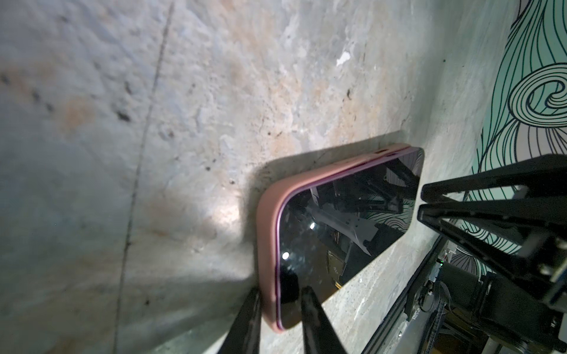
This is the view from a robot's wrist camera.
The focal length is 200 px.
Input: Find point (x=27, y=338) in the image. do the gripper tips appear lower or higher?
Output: Higher
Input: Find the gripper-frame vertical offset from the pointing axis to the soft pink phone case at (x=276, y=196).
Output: 1.9 inches up
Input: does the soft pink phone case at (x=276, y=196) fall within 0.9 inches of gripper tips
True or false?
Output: False
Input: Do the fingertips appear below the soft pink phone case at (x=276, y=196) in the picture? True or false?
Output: True
